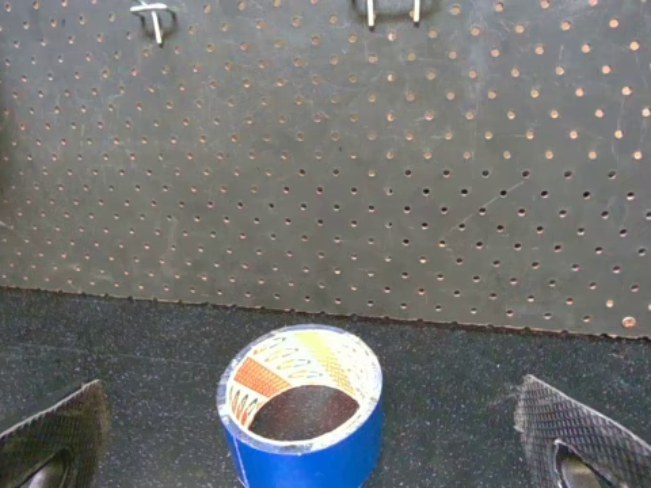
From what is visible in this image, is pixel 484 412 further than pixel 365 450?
Yes

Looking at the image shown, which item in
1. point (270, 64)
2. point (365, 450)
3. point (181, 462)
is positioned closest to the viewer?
point (365, 450)

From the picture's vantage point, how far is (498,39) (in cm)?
27.0

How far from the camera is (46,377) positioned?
12.56 inches

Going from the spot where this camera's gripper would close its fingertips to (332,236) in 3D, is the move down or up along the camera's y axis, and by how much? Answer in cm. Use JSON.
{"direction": "up", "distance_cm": 3.7}

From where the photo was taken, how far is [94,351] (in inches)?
13.42

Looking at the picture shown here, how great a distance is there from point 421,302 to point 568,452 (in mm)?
262

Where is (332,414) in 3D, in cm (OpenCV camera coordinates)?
(0.5, 10.7, 27.7)

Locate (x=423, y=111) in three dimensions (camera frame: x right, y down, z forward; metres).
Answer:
(0.064, -0.086, 0.293)

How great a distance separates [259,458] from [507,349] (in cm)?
19.7

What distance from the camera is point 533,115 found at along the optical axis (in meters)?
0.280

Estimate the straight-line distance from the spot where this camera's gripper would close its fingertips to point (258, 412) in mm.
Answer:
192

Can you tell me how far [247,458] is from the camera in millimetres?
211

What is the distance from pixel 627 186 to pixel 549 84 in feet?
0.266

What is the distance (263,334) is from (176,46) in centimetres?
22.2

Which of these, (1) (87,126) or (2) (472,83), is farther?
(1) (87,126)

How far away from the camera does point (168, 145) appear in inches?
13.44

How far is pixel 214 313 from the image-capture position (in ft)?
1.228

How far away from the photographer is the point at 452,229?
31.6 centimetres

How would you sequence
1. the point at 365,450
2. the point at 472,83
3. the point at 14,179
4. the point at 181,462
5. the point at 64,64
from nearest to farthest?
1. the point at 365,450
2. the point at 181,462
3. the point at 472,83
4. the point at 64,64
5. the point at 14,179

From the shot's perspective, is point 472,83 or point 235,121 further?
point 235,121

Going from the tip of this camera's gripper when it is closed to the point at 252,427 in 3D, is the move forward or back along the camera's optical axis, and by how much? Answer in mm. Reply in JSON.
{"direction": "forward", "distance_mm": 168}

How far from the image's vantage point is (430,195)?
1.021ft

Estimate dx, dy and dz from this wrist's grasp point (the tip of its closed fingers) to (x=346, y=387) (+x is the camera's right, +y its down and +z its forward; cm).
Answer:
(1.6, 6.1, 18.6)

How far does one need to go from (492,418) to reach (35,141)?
1.337 ft

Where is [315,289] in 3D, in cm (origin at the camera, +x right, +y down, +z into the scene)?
(-0.8, 3.7, 35.8)

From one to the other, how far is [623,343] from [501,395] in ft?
0.343
